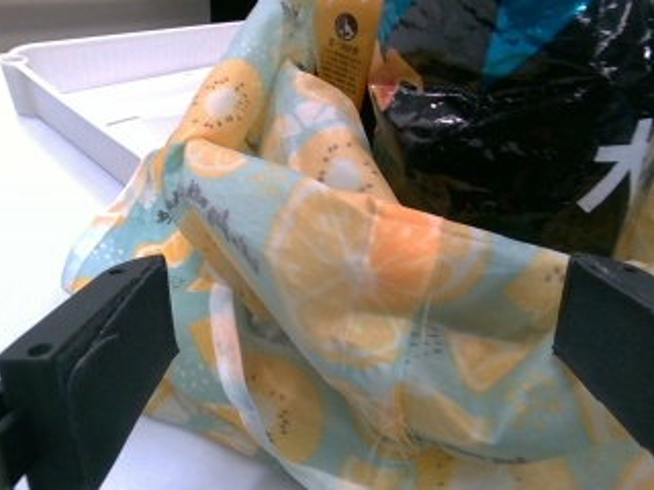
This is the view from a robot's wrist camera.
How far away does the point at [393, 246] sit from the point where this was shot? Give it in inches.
4.3 inches
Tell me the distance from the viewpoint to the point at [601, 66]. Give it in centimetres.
9.3 centimetres
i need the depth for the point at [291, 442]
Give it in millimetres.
147 millimetres
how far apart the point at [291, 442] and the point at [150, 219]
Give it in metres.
0.110 metres
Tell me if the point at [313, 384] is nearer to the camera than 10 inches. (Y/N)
Y
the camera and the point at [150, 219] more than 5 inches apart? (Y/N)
Y
